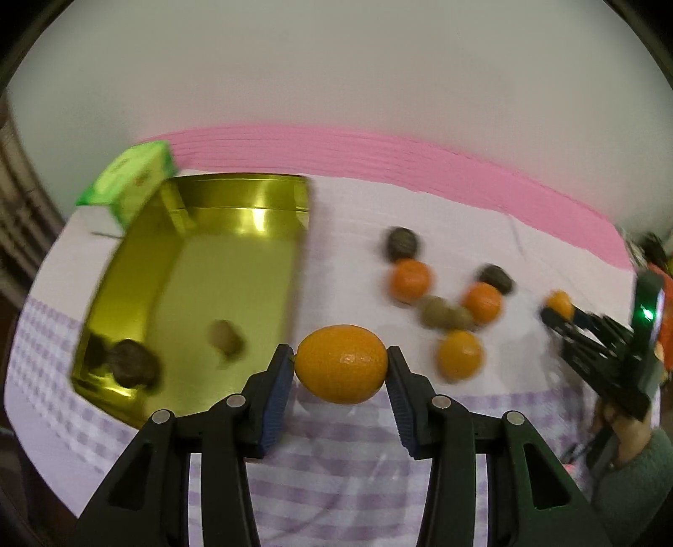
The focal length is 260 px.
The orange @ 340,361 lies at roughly 0.100 m from the camera.
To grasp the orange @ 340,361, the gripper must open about 0.039 m.
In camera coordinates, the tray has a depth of 0.236 m.
